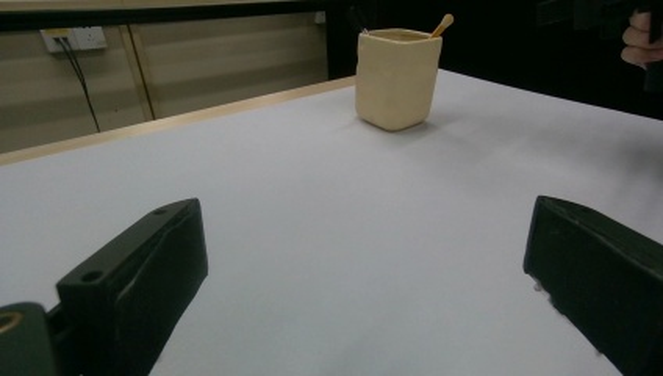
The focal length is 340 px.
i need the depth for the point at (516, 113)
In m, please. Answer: 0.509
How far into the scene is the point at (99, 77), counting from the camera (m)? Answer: 1.235
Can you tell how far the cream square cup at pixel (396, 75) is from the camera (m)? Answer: 0.393
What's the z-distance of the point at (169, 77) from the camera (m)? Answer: 1.415
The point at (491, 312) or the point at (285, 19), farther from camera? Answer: point at (285, 19)
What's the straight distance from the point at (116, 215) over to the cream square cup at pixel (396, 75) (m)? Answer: 0.317
